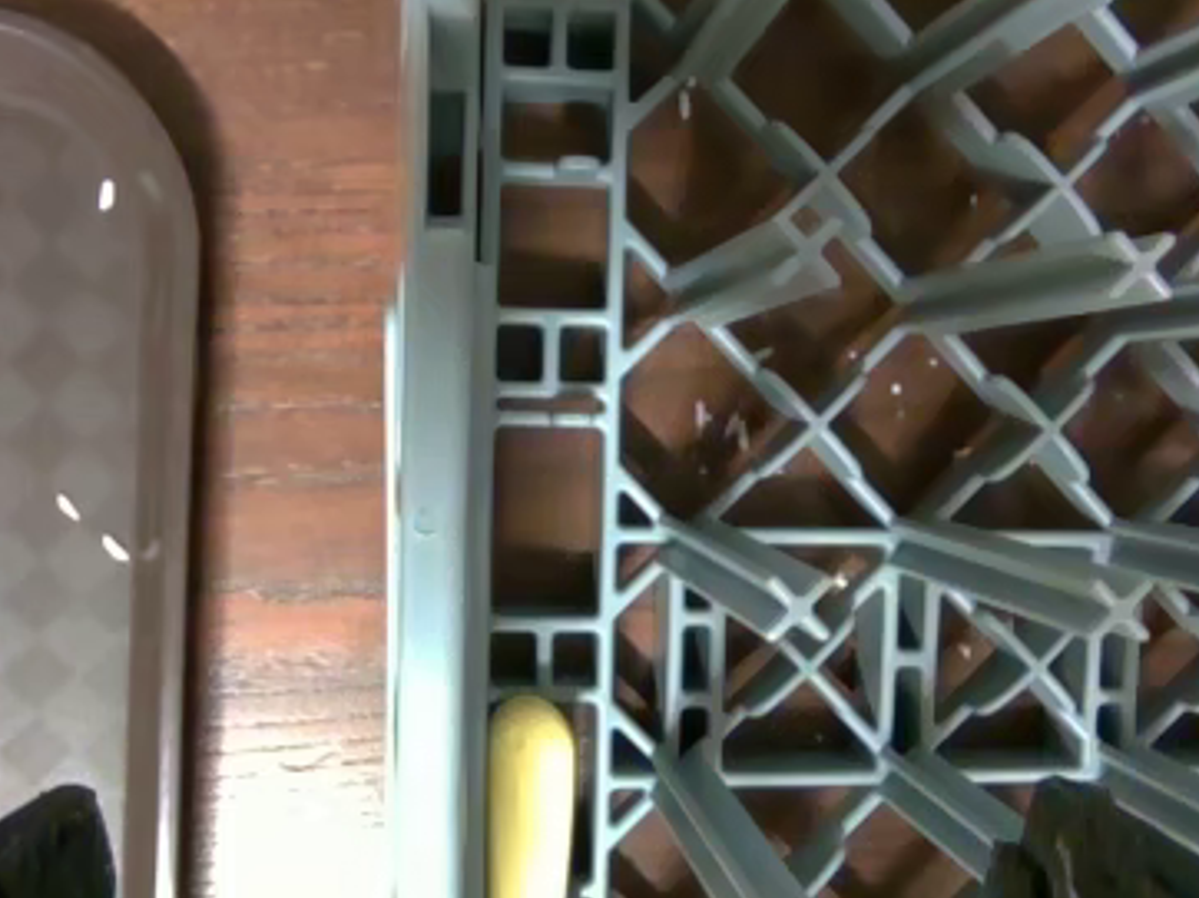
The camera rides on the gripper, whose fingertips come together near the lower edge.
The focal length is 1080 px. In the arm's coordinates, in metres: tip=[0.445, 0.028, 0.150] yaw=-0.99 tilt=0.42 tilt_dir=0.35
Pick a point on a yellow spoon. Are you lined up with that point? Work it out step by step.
Yellow spoon: pixel (528, 733)
Where the gripper would land: (499, 704)
Gap right in the image ≈ 0.010 m
Gap up in the image ≈ -0.022 m
Image right, in the arm's axes = (cos(yaw), sin(yaw)) = (cos(-0.99), sin(-0.99)) = (0.549, -0.836)
Image up, in the arm's axes = (-sin(yaw), cos(yaw)) = (0.836, 0.549)
Move = gap right · image right + gap up · image up = 0.010 · (0.549, -0.836) + (-0.022) · (0.836, 0.549) = (-0.013, -0.020) m
Goal = tip + move = (0.445, 0.028) + (-0.013, -0.020) = (0.432, 0.008) m
Length of the move = √((-0.013)² + (-0.020)²) = 0.024 m
Lined up (within 0.02 m)? 0.024 ≥ 0.02, so no
